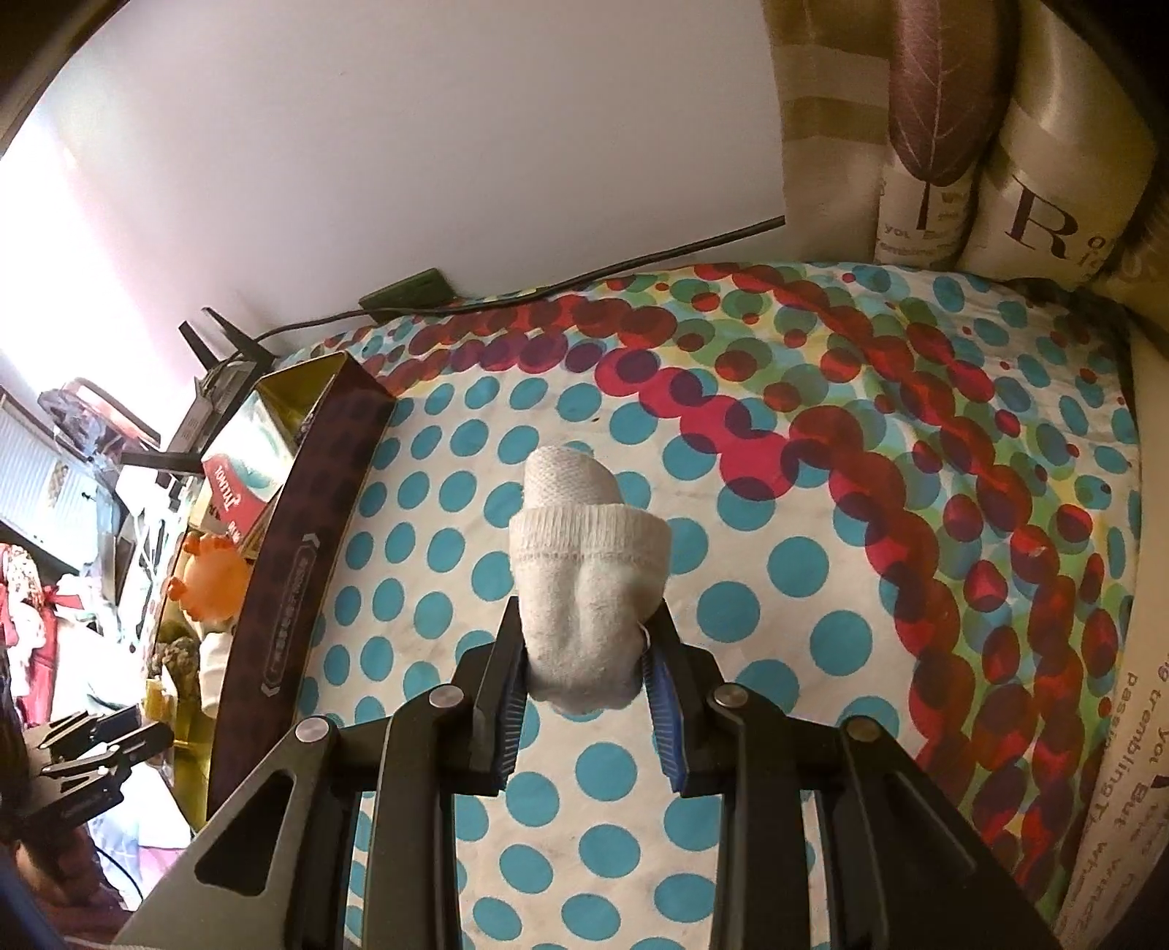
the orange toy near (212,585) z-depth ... 19.4 centimeters.
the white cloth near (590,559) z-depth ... 9.8 centimeters.
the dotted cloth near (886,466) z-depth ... 15.6 centimeters.
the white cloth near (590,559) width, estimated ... 3.6 centimeters.
